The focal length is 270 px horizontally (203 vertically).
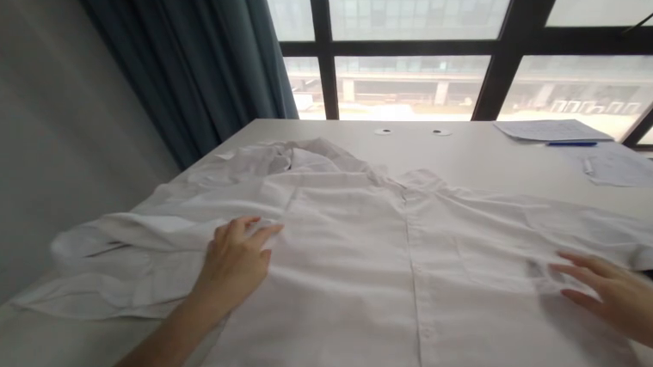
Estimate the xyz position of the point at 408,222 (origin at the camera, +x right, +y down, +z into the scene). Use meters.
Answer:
(0.149, 0.095, 0.462)

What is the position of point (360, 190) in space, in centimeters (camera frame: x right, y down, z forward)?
(7.0, 1.9, 52.3)

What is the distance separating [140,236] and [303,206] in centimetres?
23.9

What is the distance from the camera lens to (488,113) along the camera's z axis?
4.273 ft

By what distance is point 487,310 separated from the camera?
0.301 m

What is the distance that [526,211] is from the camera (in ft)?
1.511

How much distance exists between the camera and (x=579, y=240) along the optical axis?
0.386 meters

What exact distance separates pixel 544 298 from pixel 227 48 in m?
1.446

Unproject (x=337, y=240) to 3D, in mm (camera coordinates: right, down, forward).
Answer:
(20, 121, 416)

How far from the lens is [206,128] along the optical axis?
1400 millimetres

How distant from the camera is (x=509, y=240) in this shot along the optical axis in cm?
40.7

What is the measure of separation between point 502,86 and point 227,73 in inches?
48.48

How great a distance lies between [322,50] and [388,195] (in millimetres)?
1111

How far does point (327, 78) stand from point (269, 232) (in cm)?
124.5

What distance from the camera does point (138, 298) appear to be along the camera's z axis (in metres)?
0.356

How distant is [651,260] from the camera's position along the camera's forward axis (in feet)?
1.027

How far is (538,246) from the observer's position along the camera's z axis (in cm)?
39.0
